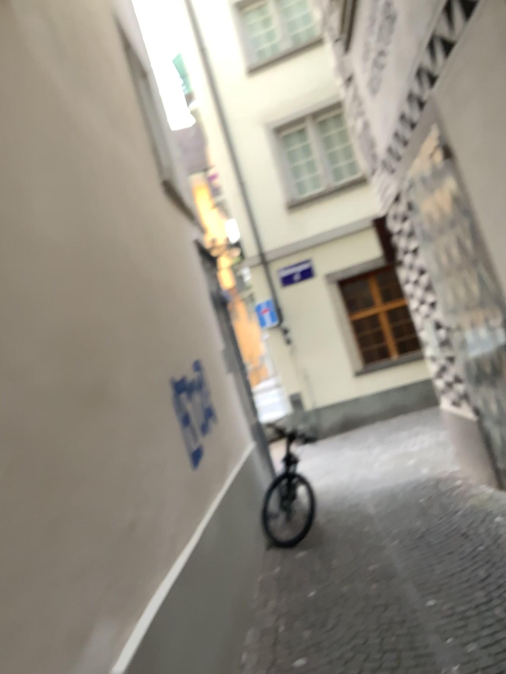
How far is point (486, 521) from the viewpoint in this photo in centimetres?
458

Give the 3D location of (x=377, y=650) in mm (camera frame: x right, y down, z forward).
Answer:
(638, 1603, 3152)

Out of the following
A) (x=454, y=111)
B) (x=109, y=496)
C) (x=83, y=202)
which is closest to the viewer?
(x=109, y=496)

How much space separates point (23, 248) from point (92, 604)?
120 cm

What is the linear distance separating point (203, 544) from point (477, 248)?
2.47 m

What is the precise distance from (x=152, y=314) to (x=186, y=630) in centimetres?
203

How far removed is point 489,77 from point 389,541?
3394 mm

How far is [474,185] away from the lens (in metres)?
3.55

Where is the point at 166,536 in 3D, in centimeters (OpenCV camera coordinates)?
(-41, 94, 291)

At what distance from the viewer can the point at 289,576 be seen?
461 centimetres

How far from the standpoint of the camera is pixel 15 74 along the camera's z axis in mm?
2615

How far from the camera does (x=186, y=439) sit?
4.10m

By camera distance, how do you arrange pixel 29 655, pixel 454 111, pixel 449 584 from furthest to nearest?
pixel 449 584 > pixel 454 111 > pixel 29 655

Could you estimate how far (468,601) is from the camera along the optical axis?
136 inches

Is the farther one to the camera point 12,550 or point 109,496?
point 109,496

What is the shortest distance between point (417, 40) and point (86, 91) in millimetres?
2172

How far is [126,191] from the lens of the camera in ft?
14.6

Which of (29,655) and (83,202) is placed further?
(83,202)

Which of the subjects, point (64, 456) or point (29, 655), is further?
point (64, 456)

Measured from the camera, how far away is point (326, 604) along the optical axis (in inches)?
153

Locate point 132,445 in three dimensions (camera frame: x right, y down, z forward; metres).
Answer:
(-0.54, 0.49, 2.78)

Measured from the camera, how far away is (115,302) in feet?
10.5

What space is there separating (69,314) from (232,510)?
2.73 meters
